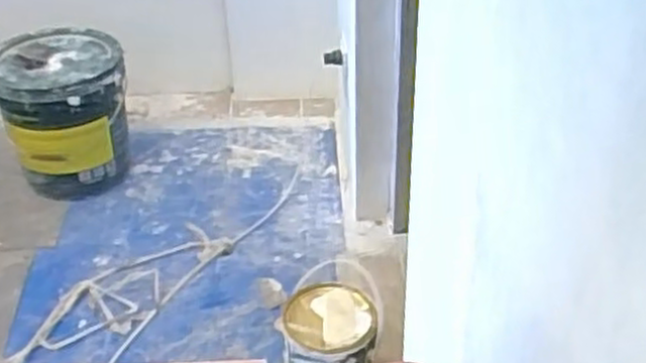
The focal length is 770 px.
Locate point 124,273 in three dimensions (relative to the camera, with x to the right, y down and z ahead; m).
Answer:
(-0.407, 0.190, 1.592)

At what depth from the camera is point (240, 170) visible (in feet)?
6.157

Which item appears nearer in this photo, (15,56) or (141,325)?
(141,325)

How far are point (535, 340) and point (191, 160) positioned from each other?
1582 mm

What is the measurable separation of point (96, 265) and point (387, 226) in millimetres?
631

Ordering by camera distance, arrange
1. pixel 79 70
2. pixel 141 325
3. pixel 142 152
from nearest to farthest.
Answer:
1. pixel 141 325
2. pixel 79 70
3. pixel 142 152

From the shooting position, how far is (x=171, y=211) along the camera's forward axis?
5.744 ft

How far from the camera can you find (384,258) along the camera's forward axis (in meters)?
1.647

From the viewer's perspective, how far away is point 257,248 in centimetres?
167.1

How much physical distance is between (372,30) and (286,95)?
1.891 feet

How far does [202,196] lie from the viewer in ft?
5.938

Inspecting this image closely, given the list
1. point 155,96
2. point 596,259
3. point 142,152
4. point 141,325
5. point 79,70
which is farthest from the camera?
point 155,96

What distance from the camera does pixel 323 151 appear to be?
1.937m

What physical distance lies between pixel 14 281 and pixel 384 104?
0.872 metres

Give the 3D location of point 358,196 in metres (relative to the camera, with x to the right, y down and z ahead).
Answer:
(0.083, 0.034, 1.779)

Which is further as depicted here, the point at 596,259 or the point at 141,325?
the point at 141,325

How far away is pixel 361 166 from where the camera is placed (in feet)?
5.875

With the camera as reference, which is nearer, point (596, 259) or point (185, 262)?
point (596, 259)

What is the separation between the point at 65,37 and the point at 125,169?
0.332 metres

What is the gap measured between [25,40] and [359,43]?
725 mm

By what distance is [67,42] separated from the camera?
1736 millimetres

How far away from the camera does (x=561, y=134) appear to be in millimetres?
352

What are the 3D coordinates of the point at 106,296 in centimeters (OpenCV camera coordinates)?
(-43.1, 23.1, 154.7)
